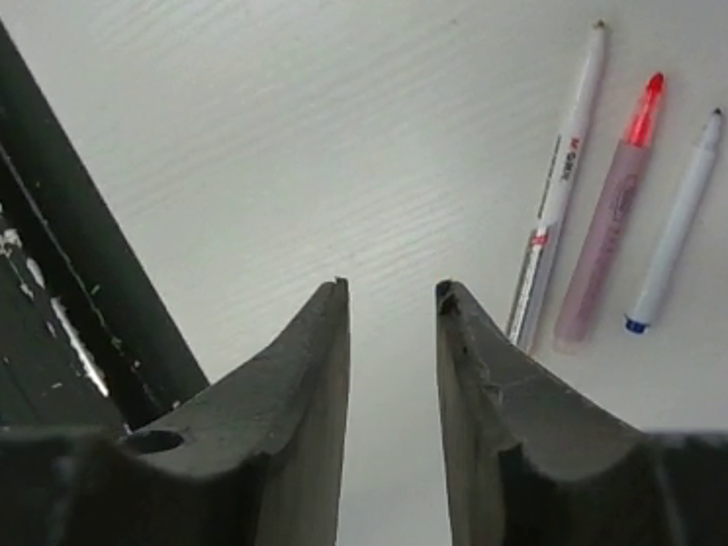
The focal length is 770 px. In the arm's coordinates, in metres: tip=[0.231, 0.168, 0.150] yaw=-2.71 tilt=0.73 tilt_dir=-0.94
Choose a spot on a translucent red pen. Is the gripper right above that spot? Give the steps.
Translucent red pen: at (578, 318)
Going straight down, the gripper lands at: (458, 187)
Gap right in the image ≈ 0.045 m
Gap up in the image ≈ -0.046 m
Image right, in the arm's axes = (cos(yaw), sin(yaw)) = (cos(-2.71), sin(-2.71)) = (-0.908, -0.418)
Image up, in the arm's axes = (-sin(yaw), cos(yaw)) = (0.418, -0.908)
Move = gap right * image right + gap up * image up = 0.045 * (-0.908, -0.418) + (-0.046) * (0.418, -0.908) = (-0.060, 0.023) m
Target = tip + move = (0.231, 0.168) + (-0.060, 0.023) = (0.171, 0.191) m
Length of the move = sqrt((-0.060)^2 + 0.023^2) = 0.064 m
Lined up (within 0.02 m)? 0.064 >= 0.02, so no
